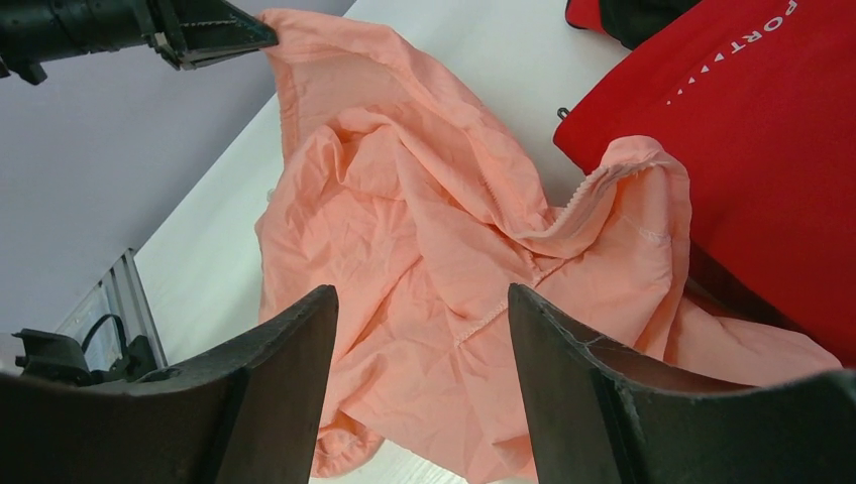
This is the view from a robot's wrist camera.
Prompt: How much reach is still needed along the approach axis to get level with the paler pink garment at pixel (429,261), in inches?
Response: 4.4 inches in the pointing direction.

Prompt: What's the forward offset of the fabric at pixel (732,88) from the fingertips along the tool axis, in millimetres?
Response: 133 millimetres ahead.

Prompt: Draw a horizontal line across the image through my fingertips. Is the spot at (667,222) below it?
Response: No.

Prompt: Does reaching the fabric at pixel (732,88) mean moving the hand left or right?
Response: Right!

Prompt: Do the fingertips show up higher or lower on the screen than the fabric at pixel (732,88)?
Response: In the photo, the fingertips appear lower than the fabric at pixel (732,88).

